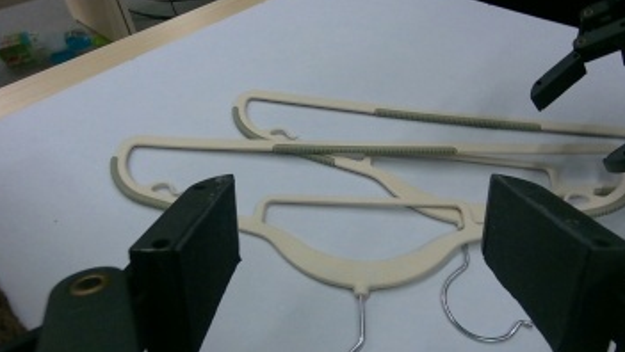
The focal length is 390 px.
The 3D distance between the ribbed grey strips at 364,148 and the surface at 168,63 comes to 25.3 cm.
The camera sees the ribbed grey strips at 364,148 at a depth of 32.9 cm.
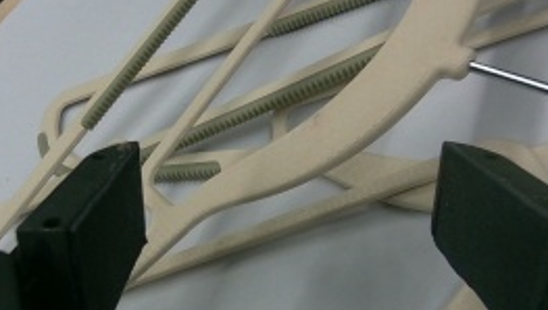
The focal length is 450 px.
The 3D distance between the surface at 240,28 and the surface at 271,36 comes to 2.0 cm.
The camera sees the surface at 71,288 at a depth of 6.8 cm.
